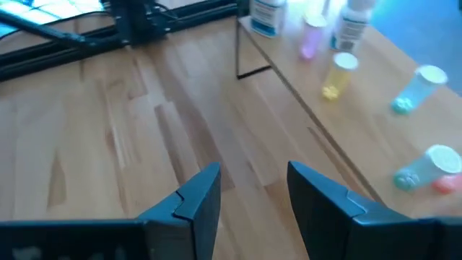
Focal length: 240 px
> Measure the straight-line distance from the pink bottle at pixel x=315, y=21 to the white-capped bottle at pixel x=355, y=15. Reply in plain English.
Roughly 0.06 meters.
> how long the pink bottle at pixel x=315, y=21 is? Reply in plain English.
0.06 meters end to end.
